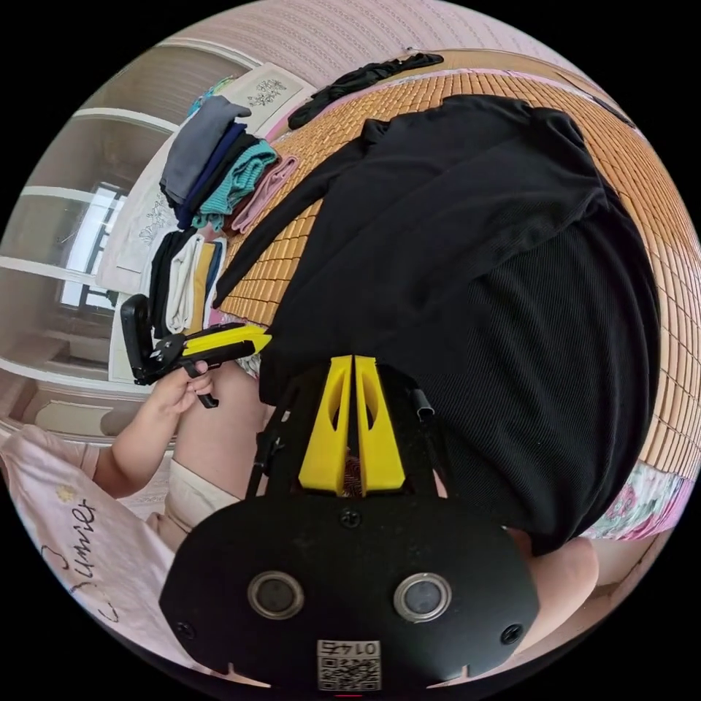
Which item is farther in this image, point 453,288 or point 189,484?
point 189,484

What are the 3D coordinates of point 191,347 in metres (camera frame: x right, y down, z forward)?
(-0.185, -0.012, 0.200)

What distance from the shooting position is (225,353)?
0.703ft

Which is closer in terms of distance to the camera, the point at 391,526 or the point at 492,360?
the point at 391,526

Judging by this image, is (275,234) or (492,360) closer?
(492,360)

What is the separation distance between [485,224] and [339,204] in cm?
18.7

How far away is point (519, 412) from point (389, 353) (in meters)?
0.118

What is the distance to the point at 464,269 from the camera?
150 mm

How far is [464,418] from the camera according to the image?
0.138m

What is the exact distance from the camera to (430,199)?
16.6 centimetres

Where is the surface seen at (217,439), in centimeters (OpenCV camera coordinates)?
(-23.0, 14.4, 30.2)

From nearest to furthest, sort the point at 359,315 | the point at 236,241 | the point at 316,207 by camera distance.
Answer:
the point at 359,315
the point at 316,207
the point at 236,241

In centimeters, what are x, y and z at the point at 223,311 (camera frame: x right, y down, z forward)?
(-30.2, -11.1, 43.4)

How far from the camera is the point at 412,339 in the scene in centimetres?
17.1

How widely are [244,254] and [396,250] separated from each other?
1.187 ft

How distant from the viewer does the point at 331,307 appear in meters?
0.213

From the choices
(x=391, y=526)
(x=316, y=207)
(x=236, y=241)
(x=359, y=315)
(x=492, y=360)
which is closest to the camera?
(x=391, y=526)

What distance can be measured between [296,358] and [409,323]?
5.27 inches

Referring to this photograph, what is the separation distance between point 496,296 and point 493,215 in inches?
3.44

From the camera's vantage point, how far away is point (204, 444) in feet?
0.930

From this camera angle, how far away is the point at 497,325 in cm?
13.2

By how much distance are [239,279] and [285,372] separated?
29.0 centimetres

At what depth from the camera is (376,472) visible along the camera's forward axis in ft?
0.199
